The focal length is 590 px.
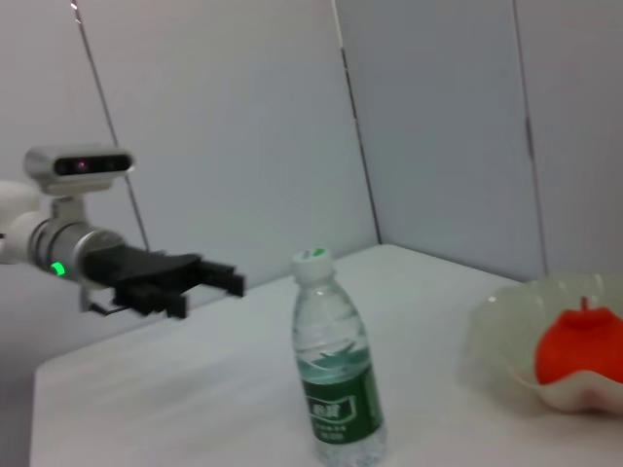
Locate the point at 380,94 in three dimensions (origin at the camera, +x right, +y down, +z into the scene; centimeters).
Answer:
(9.9, -22.4, 94.2)

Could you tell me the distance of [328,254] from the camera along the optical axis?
441mm

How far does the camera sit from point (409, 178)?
944mm

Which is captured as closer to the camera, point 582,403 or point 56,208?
point 582,403

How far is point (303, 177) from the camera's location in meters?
1.009

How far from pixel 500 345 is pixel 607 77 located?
0.915 feet

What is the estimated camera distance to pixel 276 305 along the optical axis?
883 millimetres

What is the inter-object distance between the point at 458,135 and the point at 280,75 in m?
0.325

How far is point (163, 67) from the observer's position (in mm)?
881

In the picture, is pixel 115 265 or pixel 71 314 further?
pixel 71 314

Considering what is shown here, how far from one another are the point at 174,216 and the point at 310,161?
0.810 feet

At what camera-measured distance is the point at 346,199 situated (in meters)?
1.052

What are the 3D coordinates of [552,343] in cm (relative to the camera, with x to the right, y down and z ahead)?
(19.3, 9.0, 49.0)

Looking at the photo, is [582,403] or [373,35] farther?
[373,35]

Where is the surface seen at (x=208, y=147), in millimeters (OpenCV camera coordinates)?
(-172, -138, 930)

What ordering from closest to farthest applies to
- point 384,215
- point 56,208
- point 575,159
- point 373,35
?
point 56,208 → point 575,159 → point 373,35 → point 384,215

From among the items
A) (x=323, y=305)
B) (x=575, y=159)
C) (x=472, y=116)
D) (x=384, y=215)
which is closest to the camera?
(x=323, y=305)

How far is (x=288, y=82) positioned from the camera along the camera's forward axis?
0.970 meters

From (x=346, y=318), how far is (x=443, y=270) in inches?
17.74

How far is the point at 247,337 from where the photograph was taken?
790mm

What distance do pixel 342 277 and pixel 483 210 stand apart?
0.252 meters

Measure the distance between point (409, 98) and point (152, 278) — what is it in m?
0.531

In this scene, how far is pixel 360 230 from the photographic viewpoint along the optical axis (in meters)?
1.076
